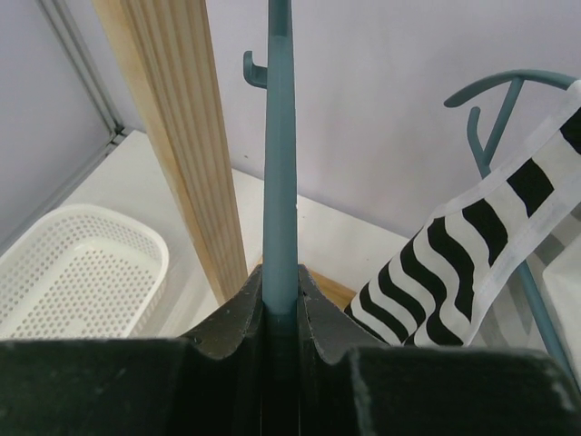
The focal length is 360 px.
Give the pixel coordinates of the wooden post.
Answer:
(172, 135)

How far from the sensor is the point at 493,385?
3.2 cm

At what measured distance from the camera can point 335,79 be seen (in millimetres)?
486

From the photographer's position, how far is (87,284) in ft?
1.958

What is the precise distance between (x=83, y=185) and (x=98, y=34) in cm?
28.4

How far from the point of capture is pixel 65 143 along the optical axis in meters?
0.726

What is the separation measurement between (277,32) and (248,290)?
97 millimetres

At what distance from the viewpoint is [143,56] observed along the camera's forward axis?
0.455 ft

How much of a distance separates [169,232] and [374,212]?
0.387m

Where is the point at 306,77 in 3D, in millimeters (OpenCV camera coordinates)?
(23, -204, 504)

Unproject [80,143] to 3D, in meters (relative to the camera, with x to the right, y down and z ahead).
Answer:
(-0.452, -0.168, 0.759)

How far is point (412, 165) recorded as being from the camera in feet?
1.796

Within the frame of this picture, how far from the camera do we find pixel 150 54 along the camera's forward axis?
14.0 centimetres

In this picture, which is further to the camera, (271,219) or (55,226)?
(55,226)

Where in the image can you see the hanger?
[280,135]

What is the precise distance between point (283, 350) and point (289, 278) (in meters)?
0.020

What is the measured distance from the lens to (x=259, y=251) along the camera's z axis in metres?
0.652

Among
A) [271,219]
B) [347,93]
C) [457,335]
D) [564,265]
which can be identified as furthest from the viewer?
[347,93]

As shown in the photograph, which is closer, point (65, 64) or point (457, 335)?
point (457, 335)
